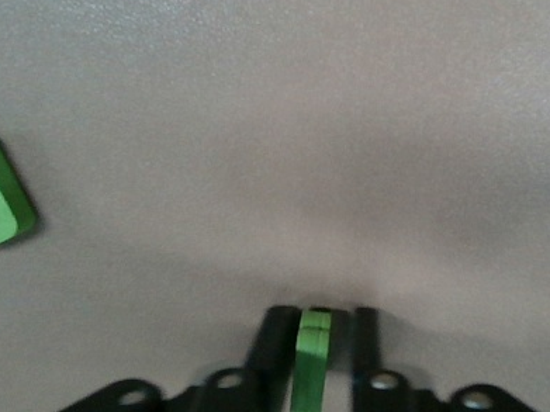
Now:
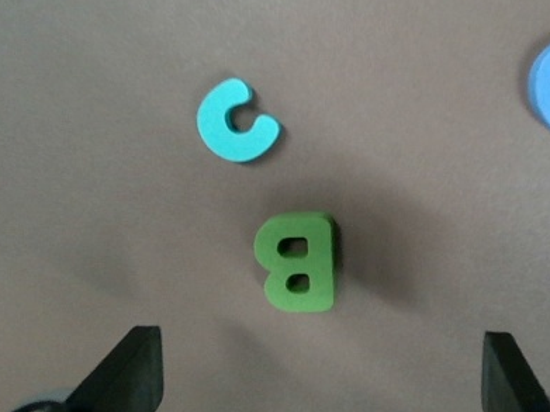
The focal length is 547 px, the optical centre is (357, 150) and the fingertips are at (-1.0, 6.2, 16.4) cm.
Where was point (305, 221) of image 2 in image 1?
out of view
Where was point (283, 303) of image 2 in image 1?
out of view
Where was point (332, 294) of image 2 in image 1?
[13, 215]
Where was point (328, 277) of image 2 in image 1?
out of view
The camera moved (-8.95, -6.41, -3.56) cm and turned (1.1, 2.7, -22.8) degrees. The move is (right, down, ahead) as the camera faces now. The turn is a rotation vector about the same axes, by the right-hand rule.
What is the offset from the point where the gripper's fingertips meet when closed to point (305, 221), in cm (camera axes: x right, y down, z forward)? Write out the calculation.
Same point in image 1: out of view, so can't triangulate
Estimated depth ≈ 17.1 cm
Right of the camera = (x - centre x) · depth / focal length = (305 - 357) · 17.1 / 547 = -1.6 cm
Down from the camera = (y - centre y) · depth / focal length = (221 - 150) · 17.1 / 547 = 2.2 cm
Offset = (right, down, depth) - fingertips = (-1.6, 2.2, 17.1) - (-1.0, 6.2, 16.4) = (-0.6, -4.0, 0.7) cm
Between the fingers? no
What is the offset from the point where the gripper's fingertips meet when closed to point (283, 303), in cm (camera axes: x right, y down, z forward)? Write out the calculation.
Same point in image 1: out of view, so can't triangulate
Estimated depth ≈ 17.4 cm
Right of the camera = (x - centre x) · depth / focal length = (283 - 357) · 17.4 / 547 = -2.4 cm
Down from the camera = (y - centre y) · depth / focal length = (303 - 150) · 17.4 / 547 = 4.9 cm
Offset = (right, down, depth) - fingertips = (-2.4, 4.9, 17.4) - (-1.0, 6.2, 16.4) = (-1.4, -1.3, 1.0) cm
Between the fingers? maybe
